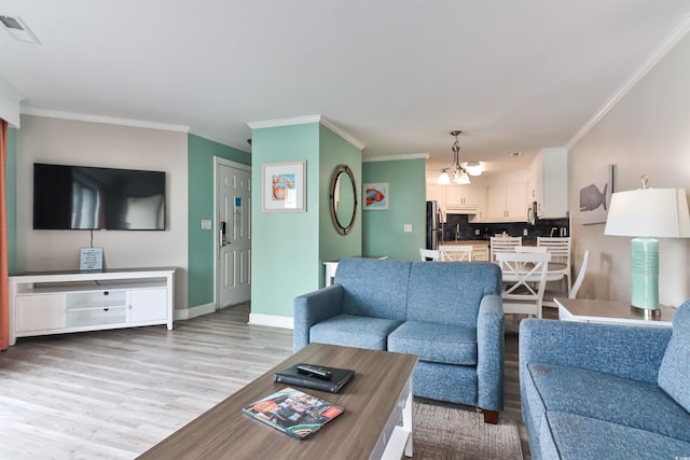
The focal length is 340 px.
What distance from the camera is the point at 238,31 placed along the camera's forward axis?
2.20 metres

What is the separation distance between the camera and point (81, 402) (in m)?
2.18

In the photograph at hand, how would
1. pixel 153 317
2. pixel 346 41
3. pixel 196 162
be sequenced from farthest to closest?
pixel 196 162 → pixel 153 317 → pixel 346 41

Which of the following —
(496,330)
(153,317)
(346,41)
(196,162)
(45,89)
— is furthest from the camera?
(196,162)

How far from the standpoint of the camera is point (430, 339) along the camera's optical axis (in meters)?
2.08

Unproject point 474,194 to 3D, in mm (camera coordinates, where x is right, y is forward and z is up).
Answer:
(2841, 7363, 778)

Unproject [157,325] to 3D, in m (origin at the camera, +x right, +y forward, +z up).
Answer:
(-2.22, 4.00, -1.14)

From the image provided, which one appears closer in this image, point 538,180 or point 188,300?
point 188,300

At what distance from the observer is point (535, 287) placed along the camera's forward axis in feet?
13.2

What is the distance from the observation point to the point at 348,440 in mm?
1011

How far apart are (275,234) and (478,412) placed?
2804 millimetres

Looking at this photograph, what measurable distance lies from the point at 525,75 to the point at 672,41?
2.86 feet

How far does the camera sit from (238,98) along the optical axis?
10.9 feet

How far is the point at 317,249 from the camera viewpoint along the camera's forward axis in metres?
3.86

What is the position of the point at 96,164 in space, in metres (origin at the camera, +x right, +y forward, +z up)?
(-2.88, 3.90, 0.76)

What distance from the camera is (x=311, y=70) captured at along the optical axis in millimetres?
2729

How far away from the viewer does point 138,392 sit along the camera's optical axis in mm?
2311

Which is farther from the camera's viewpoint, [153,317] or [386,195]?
[386,195]

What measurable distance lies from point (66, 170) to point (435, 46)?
3.97m

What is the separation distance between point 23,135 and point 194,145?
1682 mm

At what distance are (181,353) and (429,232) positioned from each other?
4.05m

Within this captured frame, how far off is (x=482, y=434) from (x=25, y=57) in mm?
4067

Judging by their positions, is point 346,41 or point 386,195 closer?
point 346,41
